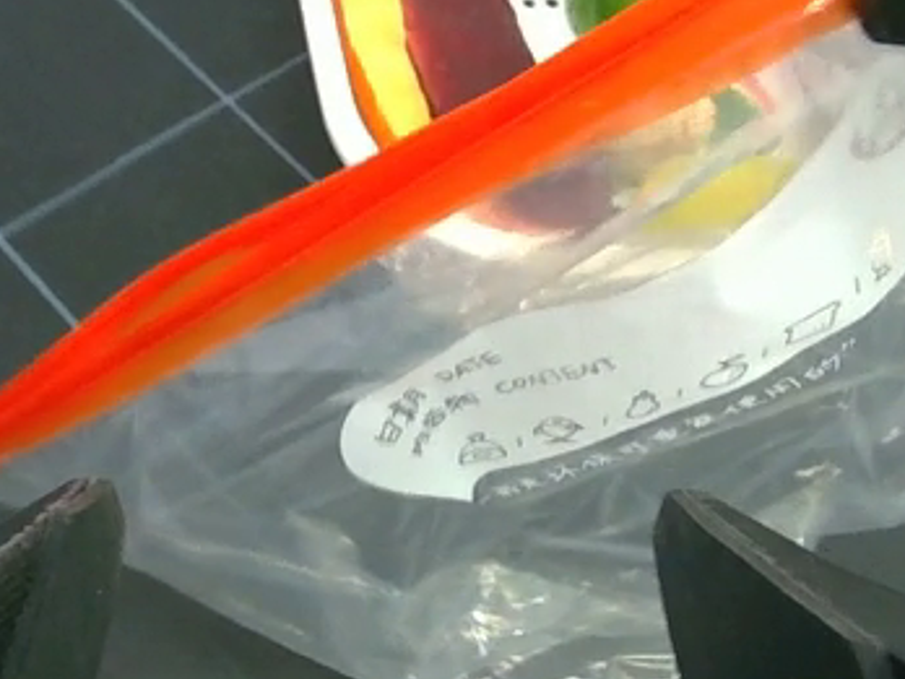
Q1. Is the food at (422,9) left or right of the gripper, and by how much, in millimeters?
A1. 11 millimeters right

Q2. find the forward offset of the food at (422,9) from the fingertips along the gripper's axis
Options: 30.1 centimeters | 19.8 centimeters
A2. 30.1 centimeters

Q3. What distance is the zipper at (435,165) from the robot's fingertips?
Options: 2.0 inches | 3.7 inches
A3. 2.0 inches

